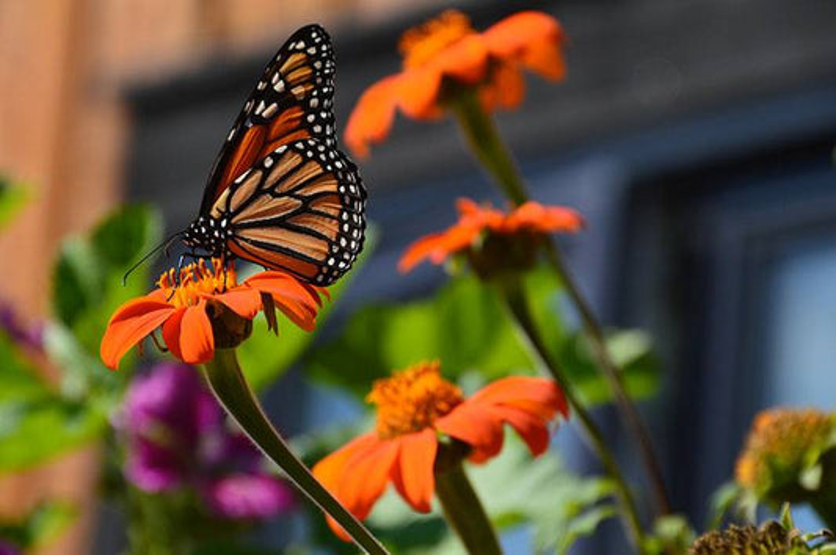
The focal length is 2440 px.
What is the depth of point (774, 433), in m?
0.578
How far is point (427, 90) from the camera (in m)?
0.661
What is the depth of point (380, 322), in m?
0.830
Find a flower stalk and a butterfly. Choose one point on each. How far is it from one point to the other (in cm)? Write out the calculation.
Flower stalk: at (595, 333), depth: about 62.3 cm
Butterfly: at (284, 173), depth: about 59.7 cm
Offset in the image plane: about 8.7 cm
Depth offset = 62.3 - 59.7 = 2.6 cm
Total distance = sqrt(offset in the image plane^2 + depth offset^2) = sqrt(8.7^2 + 2.6^2) = 9.1 cm
